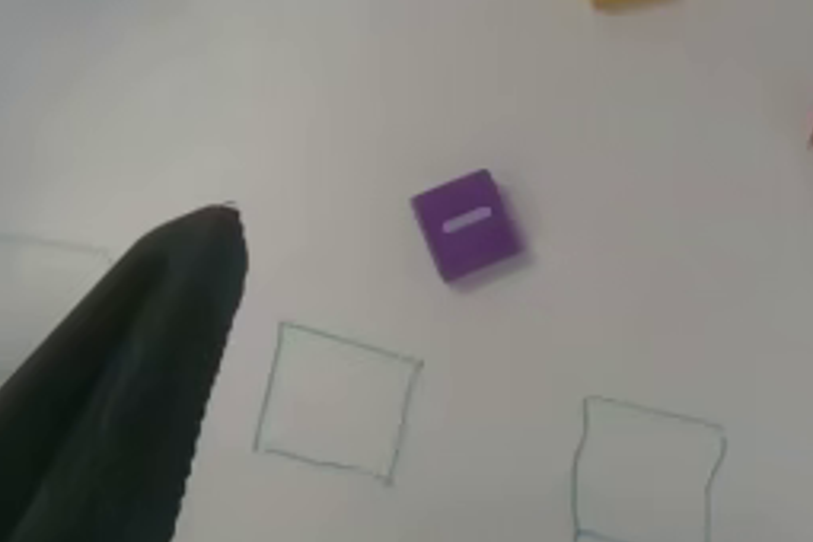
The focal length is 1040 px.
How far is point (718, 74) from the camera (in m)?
0.384
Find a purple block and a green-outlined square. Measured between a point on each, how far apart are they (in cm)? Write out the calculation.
Purple block: pixel (463, 215), depth ≈ 35.9 cm
Green-outlined square: pixel (342, 380), depth ≈ 36.5 cm
Offset across the image ≈ 7.2 cm
Depth offset = 36.5 − 35.9 = 0.6 cm
Distance = √(offset across the image² + depth offset²) = √(7.2² + 0.6²) = 7.2 cm
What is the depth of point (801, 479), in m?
0.360
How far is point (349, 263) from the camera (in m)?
0.372
